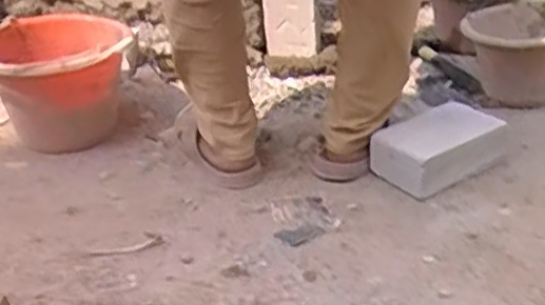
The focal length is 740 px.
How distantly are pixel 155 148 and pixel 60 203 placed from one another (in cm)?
22.1

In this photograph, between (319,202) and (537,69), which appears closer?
(319,202)

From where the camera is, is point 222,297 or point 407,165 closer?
point 222,297

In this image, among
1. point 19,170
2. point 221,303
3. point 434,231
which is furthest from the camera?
point 19,170

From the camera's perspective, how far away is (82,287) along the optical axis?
1.022 metres

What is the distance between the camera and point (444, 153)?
120.0cm

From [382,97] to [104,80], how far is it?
521 millimetres

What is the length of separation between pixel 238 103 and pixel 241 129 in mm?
50

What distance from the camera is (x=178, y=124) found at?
4.597ft

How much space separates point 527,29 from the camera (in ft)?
5.423

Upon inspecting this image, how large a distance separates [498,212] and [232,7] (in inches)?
20.59

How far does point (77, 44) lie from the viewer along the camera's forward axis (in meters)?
1.499

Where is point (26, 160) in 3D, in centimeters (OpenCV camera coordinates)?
(-46.2, 1.5, 137.8)

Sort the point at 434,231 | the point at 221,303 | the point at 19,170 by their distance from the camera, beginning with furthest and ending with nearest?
the point at 19,170 → the point at 434,231 → the point at 221,303

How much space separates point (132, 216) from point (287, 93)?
54.6 cm

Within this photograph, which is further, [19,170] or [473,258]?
[19,170]

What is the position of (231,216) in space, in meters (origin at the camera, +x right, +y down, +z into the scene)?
(-0.066, 0.103, 1.186)

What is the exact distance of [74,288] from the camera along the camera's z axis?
40.15 inches

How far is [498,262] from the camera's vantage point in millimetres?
1054

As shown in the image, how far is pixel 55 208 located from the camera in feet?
4.014

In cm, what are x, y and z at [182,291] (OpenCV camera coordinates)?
(-12.4, 19.4, 102.0)

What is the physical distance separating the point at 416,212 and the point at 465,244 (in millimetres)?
119

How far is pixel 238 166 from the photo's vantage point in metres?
1.274
